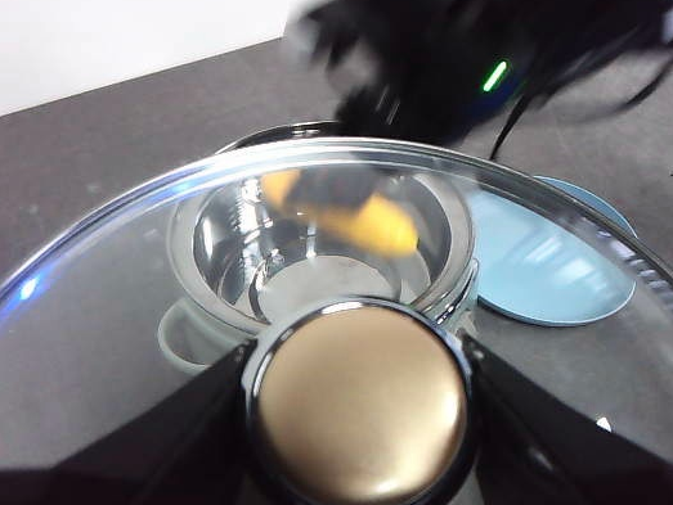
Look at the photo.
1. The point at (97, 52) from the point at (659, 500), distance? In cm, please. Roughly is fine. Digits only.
84
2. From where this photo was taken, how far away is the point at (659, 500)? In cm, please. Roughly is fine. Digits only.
6
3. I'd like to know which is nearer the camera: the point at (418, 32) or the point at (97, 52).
point at (418, 32)
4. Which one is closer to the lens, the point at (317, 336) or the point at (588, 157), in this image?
point at (317, 336)
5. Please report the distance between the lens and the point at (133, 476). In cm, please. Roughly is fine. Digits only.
8
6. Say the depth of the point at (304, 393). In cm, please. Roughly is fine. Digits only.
10
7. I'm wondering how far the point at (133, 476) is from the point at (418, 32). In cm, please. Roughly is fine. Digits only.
25
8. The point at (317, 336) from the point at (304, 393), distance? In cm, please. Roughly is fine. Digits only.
1
